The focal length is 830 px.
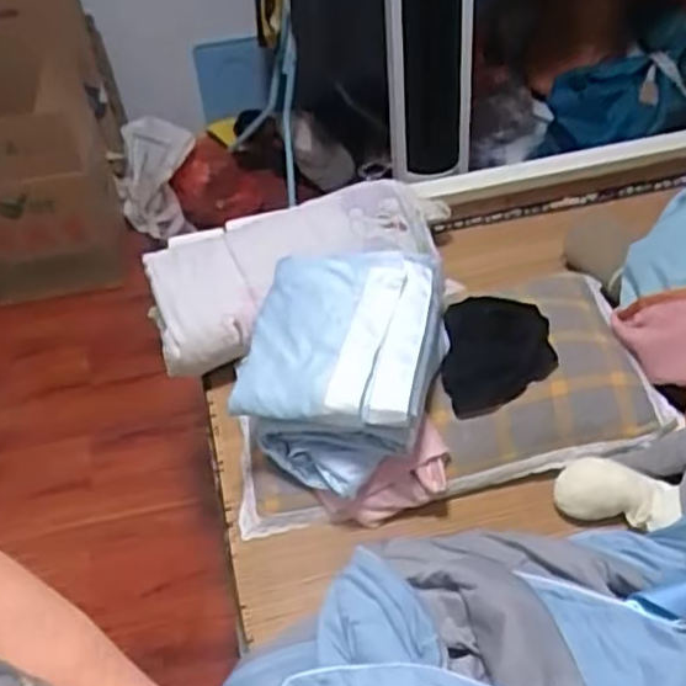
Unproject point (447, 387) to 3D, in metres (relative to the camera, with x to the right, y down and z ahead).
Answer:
(0.136, 0.058, 1.080)

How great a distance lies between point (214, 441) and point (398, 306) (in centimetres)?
33.2

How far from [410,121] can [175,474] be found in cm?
87.3

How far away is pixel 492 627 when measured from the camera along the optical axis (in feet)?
2.618

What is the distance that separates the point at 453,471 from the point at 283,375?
25.1cm

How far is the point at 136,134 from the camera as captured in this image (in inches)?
85.81

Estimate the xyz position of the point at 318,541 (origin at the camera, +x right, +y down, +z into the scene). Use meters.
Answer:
(-0.031, 0.248, 1.031)

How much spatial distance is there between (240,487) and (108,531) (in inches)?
25.86

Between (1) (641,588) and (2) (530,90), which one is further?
(2) (530,90)

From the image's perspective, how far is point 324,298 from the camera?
3.403 ft

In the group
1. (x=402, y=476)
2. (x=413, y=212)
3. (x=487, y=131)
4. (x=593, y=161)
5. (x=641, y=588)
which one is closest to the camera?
(x=641, y=588)

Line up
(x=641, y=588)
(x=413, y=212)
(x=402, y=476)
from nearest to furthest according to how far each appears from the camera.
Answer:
(x=641, y=588)
(x=402, y=476)
(x=413, y=212)

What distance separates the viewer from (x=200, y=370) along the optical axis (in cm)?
119.7

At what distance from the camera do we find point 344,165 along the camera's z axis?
7.299ft

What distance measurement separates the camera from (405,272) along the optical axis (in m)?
1.037

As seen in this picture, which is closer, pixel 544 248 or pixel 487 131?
pixel 544 248

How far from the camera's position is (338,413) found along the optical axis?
3.079 feet

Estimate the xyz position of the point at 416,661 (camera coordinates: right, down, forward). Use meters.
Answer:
(0.070, 0.301, 0.774)

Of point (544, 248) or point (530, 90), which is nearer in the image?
point (544, 248)

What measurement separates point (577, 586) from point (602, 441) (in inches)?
8.75

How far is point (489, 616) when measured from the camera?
79.7 cm

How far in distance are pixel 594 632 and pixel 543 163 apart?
0.879 meters

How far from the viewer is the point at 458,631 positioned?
827 mm
